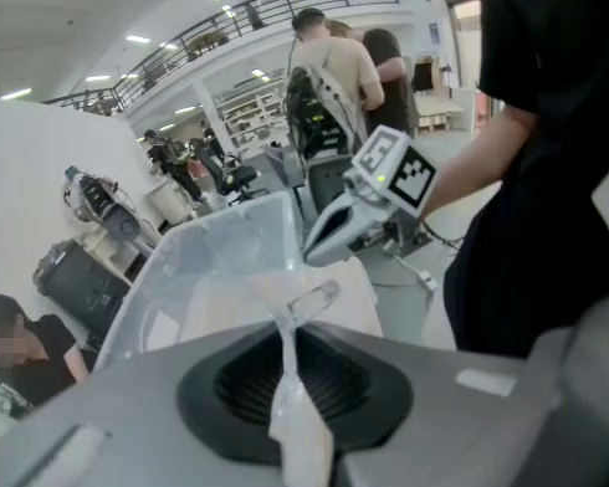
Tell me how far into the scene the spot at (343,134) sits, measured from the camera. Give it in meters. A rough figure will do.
~0.9 meters.

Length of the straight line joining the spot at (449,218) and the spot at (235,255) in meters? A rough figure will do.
~1.8 meters.

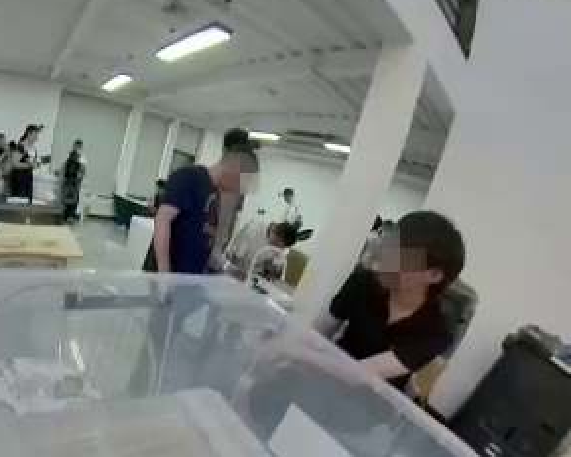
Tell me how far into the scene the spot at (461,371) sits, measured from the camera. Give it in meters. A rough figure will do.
~2.1 meters.

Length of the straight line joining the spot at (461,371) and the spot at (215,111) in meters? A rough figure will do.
~5.8 meters.

